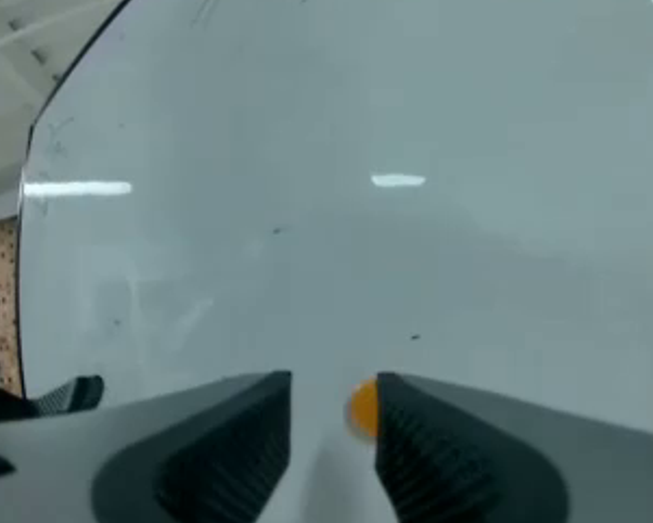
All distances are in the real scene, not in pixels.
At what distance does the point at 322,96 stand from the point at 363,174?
0.198 ft

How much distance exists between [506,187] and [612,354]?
0.089 metres

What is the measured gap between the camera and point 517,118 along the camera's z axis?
0.134 metres

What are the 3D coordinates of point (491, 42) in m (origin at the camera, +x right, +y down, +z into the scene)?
(0.088, -0.113, 0.137)

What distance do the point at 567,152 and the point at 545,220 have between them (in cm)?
3.4

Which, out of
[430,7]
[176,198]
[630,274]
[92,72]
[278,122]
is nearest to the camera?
[630,274]

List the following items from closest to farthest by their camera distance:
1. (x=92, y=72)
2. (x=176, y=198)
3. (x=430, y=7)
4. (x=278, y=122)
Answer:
(x=430, y=7)
(x=278, y=122)
(x=176, y=198)
(x=92, y=72)

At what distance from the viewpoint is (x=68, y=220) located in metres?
0.354

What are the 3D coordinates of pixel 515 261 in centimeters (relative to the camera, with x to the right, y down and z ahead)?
(8.5, 0.2, 13.6)

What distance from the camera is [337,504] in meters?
0.172

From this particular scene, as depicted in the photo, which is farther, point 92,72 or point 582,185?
point 92,72

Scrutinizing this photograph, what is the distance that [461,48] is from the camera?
14.5 cm

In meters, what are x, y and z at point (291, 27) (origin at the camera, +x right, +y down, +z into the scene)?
(-0.026, -0.167, 0.198)

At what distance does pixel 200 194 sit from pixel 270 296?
9.7cm

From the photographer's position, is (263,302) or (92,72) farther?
(92,72)

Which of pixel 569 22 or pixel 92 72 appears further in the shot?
pixel 92 72

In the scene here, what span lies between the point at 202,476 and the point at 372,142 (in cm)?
16.1

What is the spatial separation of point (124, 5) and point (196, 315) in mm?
481

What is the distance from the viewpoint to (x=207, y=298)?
0.221 m

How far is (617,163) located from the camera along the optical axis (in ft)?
0.373

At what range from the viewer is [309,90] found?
0.189 metres

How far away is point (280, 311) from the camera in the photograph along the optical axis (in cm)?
19.2

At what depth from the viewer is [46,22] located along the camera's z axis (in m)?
0.968
